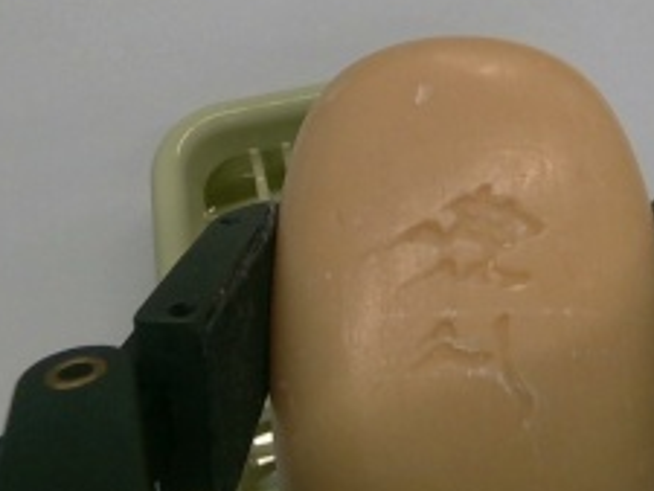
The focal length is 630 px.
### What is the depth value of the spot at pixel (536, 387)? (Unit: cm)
7.1 cm from the camera.

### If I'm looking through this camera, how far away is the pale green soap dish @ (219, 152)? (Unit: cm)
Around 16.9 cm.

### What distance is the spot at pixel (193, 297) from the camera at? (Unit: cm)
Roughly 7.4 cm from the viewpoint.

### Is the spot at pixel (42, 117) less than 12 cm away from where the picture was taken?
No.

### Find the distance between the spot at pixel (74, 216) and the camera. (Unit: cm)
It's 19.4 cm away.

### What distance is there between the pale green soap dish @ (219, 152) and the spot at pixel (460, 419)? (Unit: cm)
approx 11.6 cm

